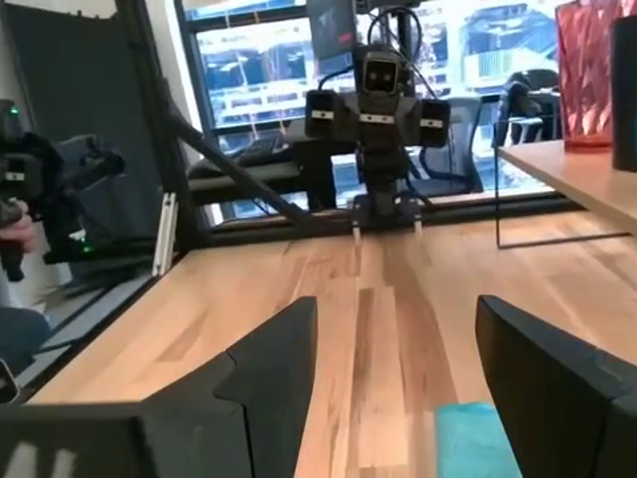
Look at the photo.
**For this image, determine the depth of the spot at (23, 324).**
Relative to the camera, the spot at (23, 324) sits at a depth of 143 cm.

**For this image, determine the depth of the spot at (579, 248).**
Relative to the camera, the spot at (579, 248) sits at a depth of 57 cm.

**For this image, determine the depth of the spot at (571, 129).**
Relative to the camera, the spot at (571, 129) sits at a depth of 47 cm.

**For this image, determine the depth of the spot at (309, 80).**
Relative to the camera, the spot at (309, 80) sits at a depth of 346 cm.

